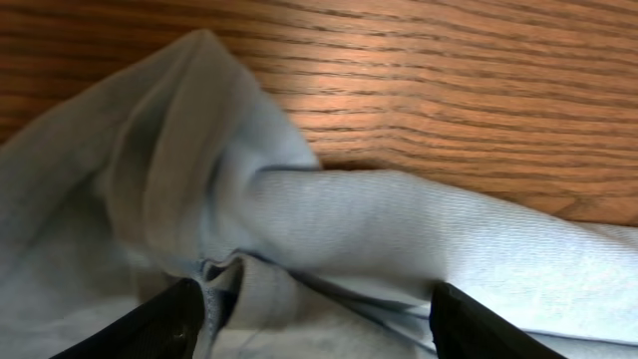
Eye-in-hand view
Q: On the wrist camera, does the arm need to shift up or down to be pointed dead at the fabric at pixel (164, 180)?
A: up
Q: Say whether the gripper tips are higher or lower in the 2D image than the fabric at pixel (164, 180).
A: lower
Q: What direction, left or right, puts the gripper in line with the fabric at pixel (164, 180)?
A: left
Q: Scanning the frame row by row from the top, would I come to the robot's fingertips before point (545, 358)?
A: yes
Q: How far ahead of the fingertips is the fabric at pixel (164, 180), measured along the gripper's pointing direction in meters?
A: 0.007
